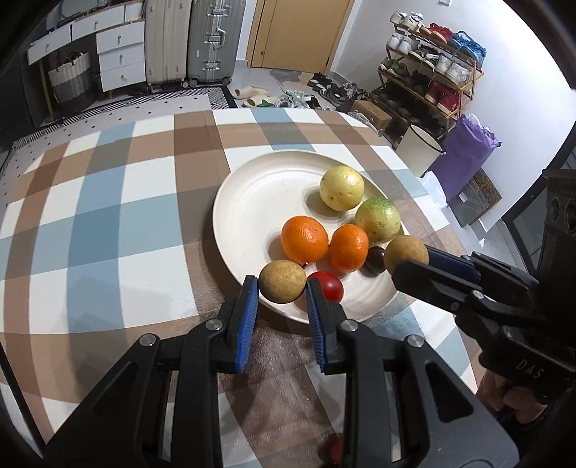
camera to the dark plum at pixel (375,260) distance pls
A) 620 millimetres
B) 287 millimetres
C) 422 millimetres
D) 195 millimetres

D) 195 millimetres

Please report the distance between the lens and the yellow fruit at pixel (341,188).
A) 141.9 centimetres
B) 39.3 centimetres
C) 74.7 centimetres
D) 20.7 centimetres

D) 20.7 centimetres

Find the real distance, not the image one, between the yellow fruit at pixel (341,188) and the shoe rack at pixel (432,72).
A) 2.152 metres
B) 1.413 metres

B) 1.413 metres

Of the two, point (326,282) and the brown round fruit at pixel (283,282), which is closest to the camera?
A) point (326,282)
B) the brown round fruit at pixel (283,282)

B) the brown round fruit at pixel (283,282)

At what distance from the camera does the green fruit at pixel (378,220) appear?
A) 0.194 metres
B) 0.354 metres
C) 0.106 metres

A) 0.194 metres

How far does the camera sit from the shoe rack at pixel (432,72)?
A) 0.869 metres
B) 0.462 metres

A) 0.869 metres

